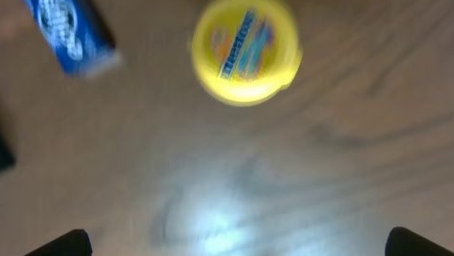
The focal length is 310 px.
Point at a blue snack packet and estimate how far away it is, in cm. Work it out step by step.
Location: (77, 37)
Opposite edges: (43, 32), (89, 5)
Apparent size = sqrt((89 - 43)^2 + (32 - 5)^2) = 53 px
Actual size: about 4.0 cm
Distance = focal length * actual size / apparent size = 310 * 4.0 / 53 = 23.4 cm
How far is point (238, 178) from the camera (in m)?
0.263
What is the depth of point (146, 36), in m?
0.246
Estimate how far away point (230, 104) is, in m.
0.251
